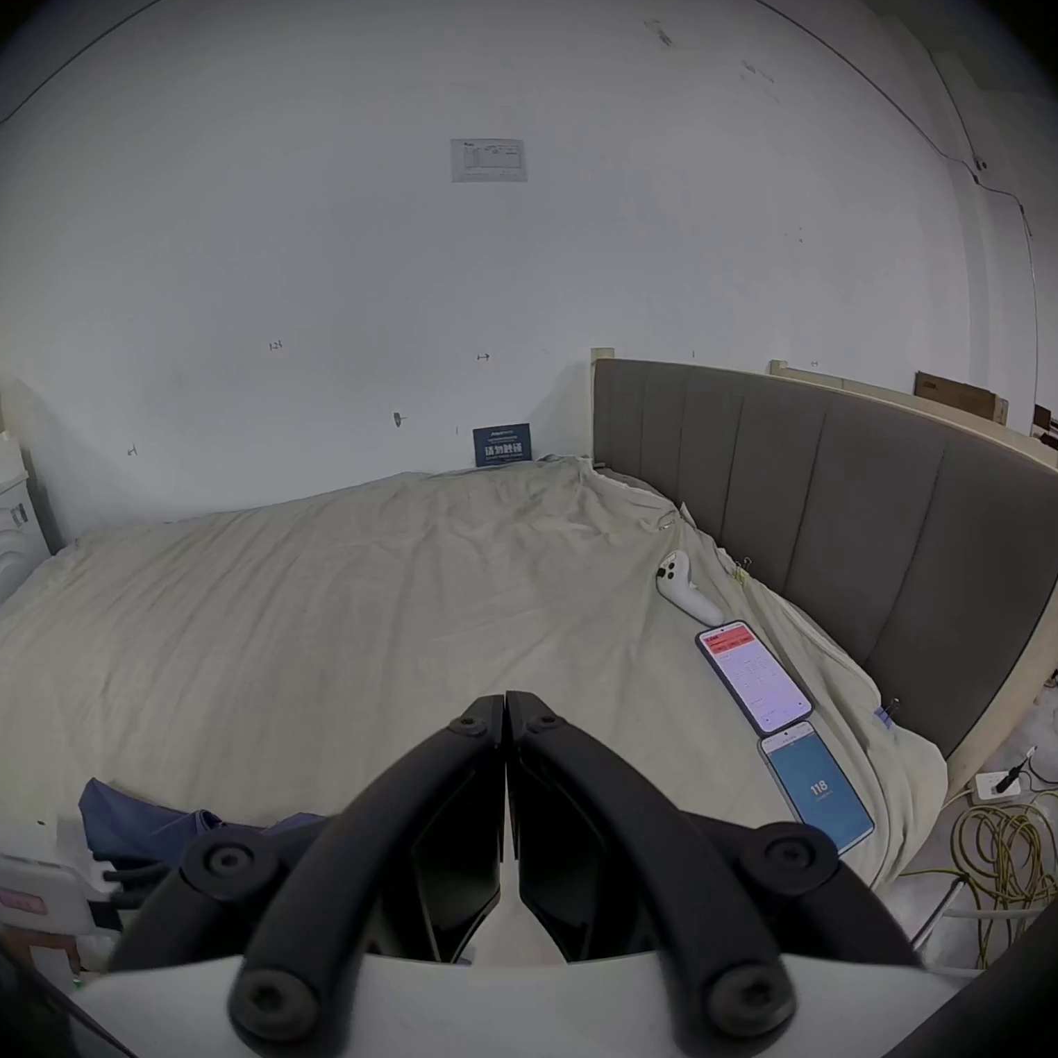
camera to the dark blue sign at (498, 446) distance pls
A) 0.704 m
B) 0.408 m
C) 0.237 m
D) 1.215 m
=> D)
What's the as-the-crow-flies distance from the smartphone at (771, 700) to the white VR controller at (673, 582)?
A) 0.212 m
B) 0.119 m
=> A)
